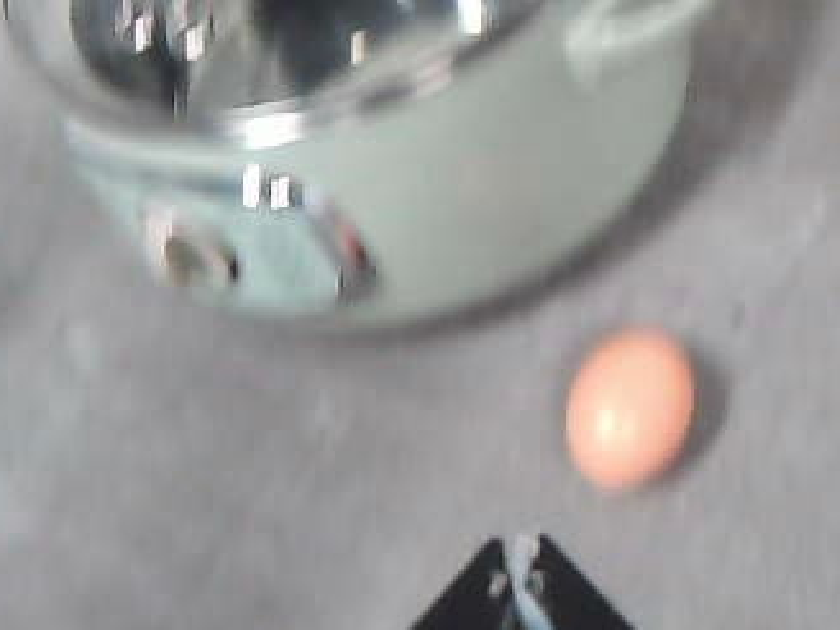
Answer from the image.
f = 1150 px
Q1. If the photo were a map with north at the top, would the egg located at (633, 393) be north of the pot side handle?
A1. no

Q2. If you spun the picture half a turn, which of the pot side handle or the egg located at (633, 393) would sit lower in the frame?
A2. the pot side handle

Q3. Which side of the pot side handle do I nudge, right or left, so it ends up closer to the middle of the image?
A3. right

